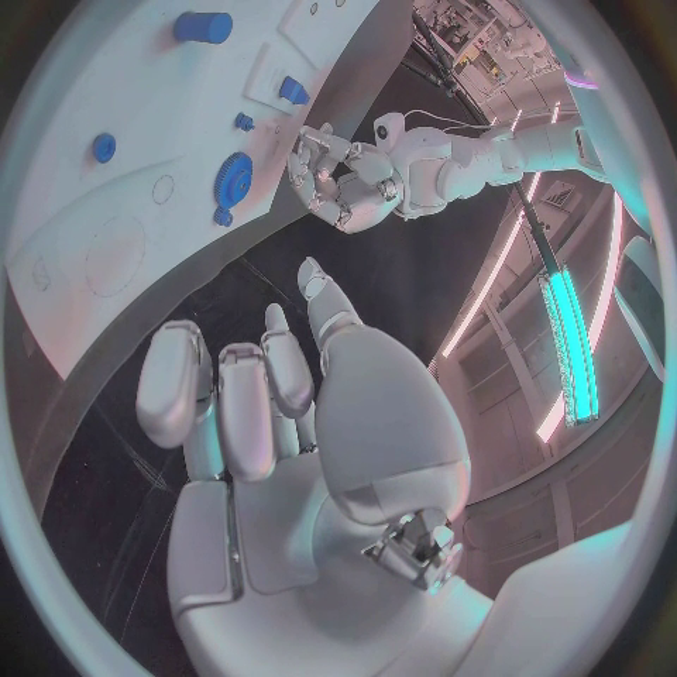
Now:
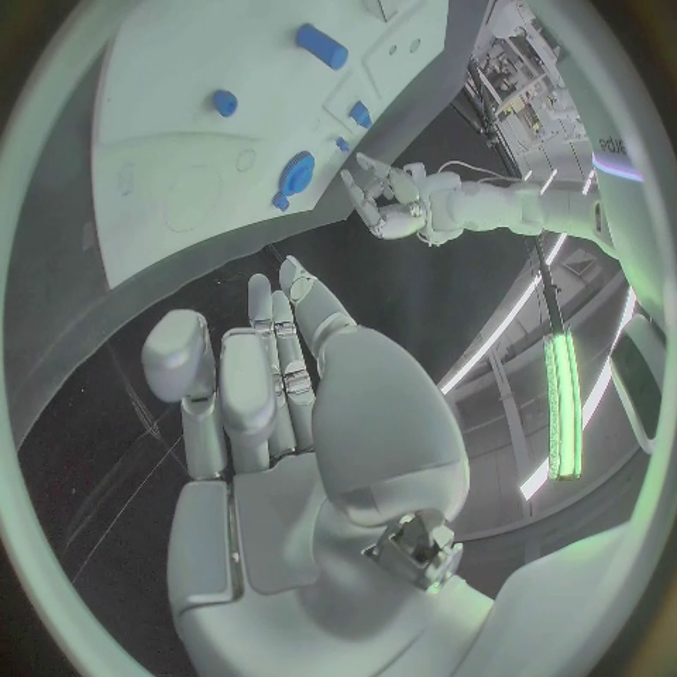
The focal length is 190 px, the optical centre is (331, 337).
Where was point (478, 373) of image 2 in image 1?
[476, 327]
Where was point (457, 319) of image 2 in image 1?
[446, 281]
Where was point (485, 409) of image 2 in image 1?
[489, 361]
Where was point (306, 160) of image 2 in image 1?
[239, 162]
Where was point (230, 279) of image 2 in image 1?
[207, 308]
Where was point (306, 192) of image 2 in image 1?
[250, 197]
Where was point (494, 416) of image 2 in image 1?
[498, 366]
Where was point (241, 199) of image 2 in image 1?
[174, 231]
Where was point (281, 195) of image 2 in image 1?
[221, 210]
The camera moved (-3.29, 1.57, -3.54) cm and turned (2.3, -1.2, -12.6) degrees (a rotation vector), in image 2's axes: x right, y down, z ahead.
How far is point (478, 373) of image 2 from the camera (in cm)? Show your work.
Match in image 1: (476, 327)
Lens distortion: too large to triangulate
Estimated depth ≈ 242.4 cm
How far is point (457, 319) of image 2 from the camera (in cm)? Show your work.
Match in image 1: (446, 281)
Lens distortion: too large to triangulate
Estimated depth ≈ 95.7 cm
